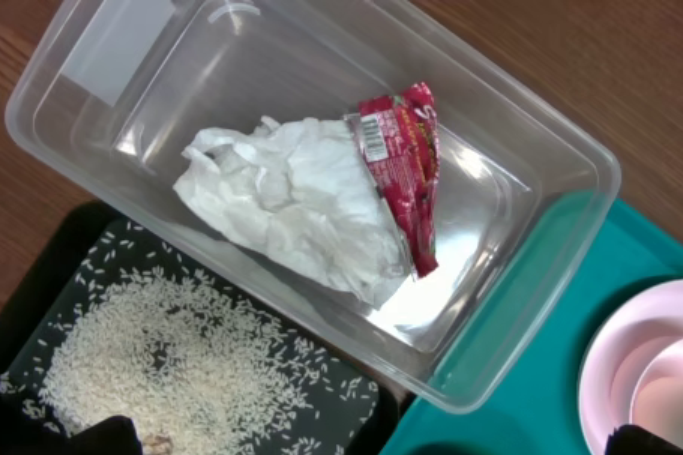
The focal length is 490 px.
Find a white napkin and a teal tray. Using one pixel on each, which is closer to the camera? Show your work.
White napkin: pixel (281, 192), depth ≈ 34.0 cm
Teal tray: pixel (518, 436), depth ≈ 40.2 cm
Compare the depths: 34.0 < 40.2
Closer: white napkin
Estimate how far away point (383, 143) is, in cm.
34.8
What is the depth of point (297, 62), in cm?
37.0
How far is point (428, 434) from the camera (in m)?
0.394
